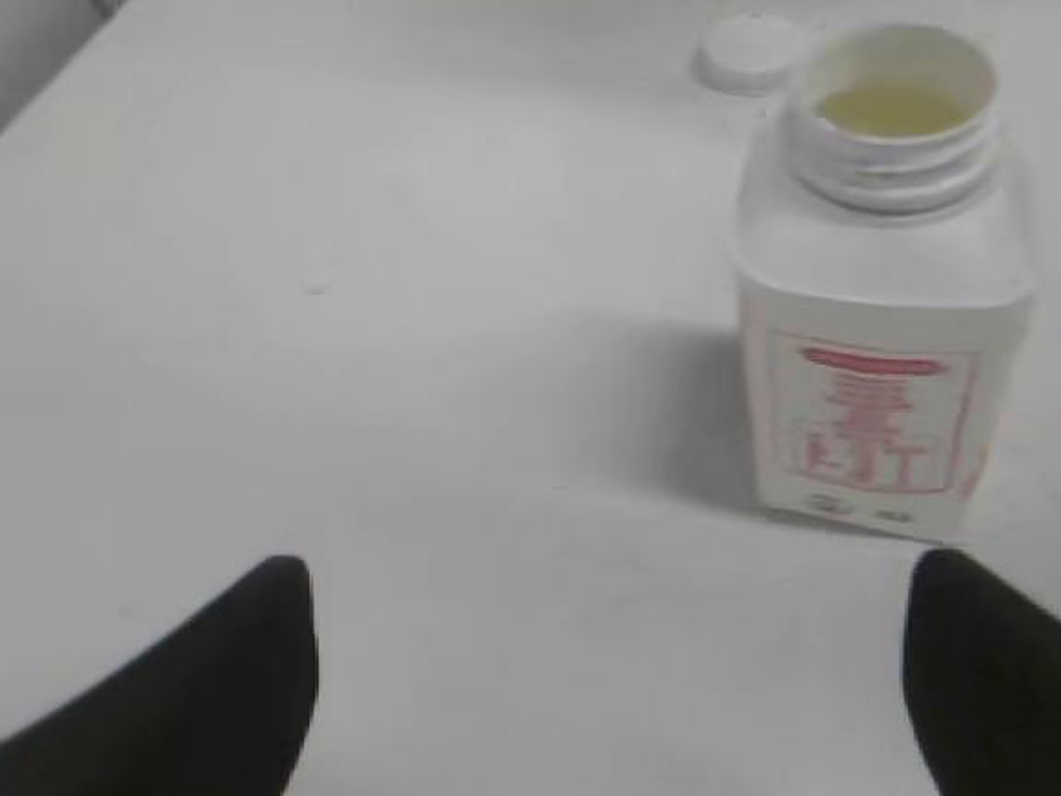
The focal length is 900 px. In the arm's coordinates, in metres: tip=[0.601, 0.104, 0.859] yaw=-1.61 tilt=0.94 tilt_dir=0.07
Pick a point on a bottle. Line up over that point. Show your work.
Bottle: at (886, 255)
Spot straight below the gripper: (673, 753)
Error right in the picture ≈ 0.049 m
Error up in the picture ≈ 0.071 m
Picture right, in the arm's axes = (cos(yaw), sin(yaw)) = (cos(-1.61), sin(-1.61)) = (-0.039, -0.999)
Picture up, in the arm's axes = (-sin(yaw), cos(yaw)) = (0.999, -0.039)
Move = error right × picture right + error up × picture up = 0.049 × (-0.039, -0.999) + 0.071 × (0.999, -0.039) = (0.069, -0.052) m
Target = tip + move = (0.601, 0.104) + (0.069, -0.052) = (0.670, 0.052) m
Distance to move = √(0.069² + (-0.052)²) = 0.086 m
Lined up already (within 0.02 m)? 0.086 ≥ 0.02, so no
